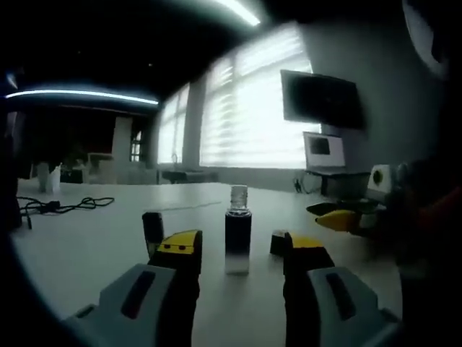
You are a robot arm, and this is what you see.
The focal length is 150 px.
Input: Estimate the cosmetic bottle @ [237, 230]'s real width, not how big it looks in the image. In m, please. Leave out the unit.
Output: 0.029
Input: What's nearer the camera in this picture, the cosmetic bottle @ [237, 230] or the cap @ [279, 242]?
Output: cosmetic bottle
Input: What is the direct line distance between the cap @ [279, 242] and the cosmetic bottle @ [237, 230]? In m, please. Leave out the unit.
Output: 0.103
